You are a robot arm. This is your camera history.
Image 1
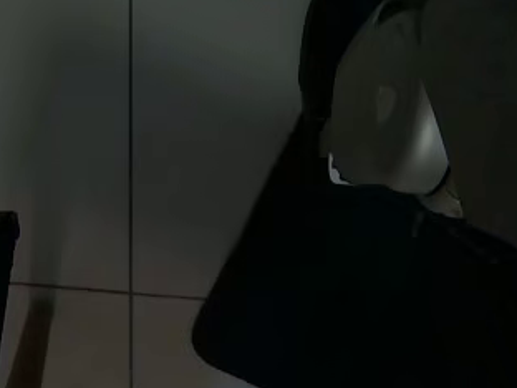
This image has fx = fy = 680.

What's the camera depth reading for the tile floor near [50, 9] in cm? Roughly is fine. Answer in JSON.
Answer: {"value_cm": 59}
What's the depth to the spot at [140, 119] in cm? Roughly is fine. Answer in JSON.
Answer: {"value_cm": 64}
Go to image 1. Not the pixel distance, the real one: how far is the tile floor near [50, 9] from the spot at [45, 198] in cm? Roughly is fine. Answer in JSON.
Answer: {"value_cm": 19}
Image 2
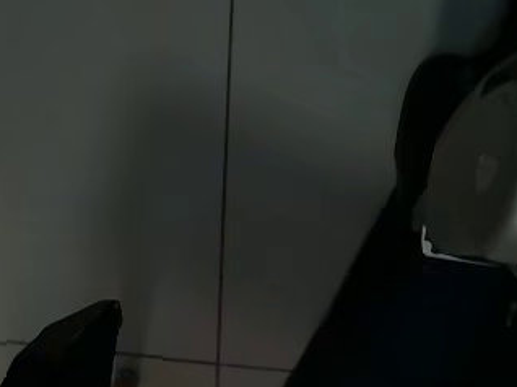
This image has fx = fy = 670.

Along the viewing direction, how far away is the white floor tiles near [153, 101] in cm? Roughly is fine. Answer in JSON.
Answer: {"value_cm": 61}
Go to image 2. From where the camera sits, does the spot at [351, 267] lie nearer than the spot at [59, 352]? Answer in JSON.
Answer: {"value": false}
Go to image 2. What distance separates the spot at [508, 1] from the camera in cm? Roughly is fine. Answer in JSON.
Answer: {"value_cm": 56}
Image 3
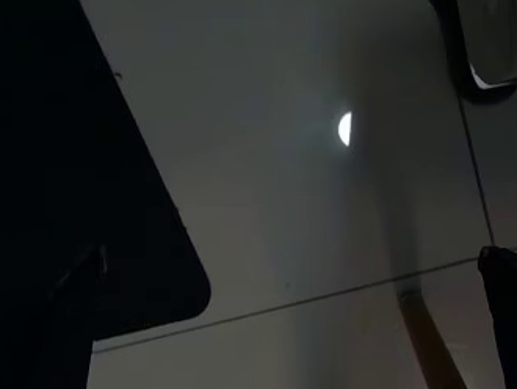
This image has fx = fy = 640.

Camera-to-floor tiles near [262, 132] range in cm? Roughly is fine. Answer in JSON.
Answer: {"value_cm": 64}
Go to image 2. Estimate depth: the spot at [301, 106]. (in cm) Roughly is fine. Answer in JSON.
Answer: {"value_cm": 60}
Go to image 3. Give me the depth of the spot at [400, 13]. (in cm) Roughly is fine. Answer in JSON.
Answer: {"value_cm": 58}
